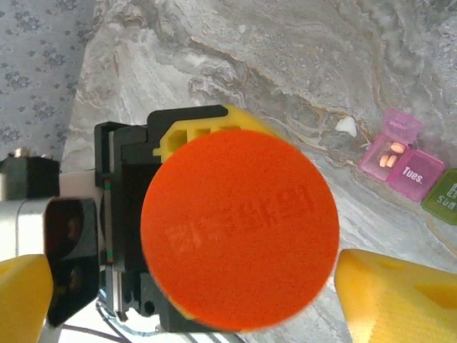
**If you walked around to the far side and faced the camera, would the small pale pill at (398, 148) be on your left or right relative to the orange cap at (240, 227)?**
left

**From the camera's view, would pushing the small pale pill at (398, 148) on its right side make it slide toward the orange cap at (240, 227)?**
yes

